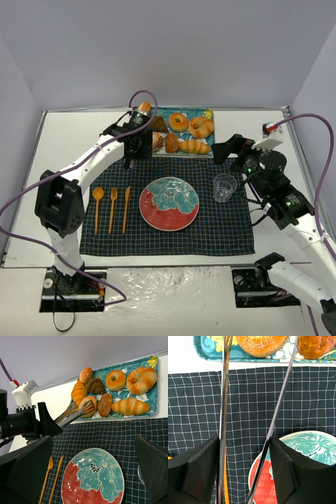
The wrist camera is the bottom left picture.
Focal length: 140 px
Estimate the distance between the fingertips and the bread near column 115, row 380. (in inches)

roughly 16.9 inches

